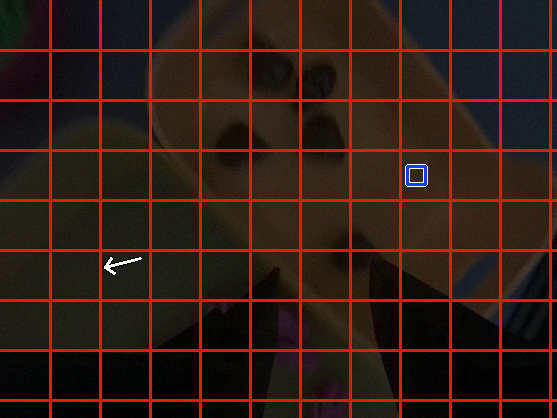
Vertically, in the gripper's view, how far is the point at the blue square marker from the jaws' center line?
0.7 centimetres up
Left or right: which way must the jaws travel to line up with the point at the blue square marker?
right
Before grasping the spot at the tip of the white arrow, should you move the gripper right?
no
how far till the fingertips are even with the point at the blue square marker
approx. 9.6 centimetres
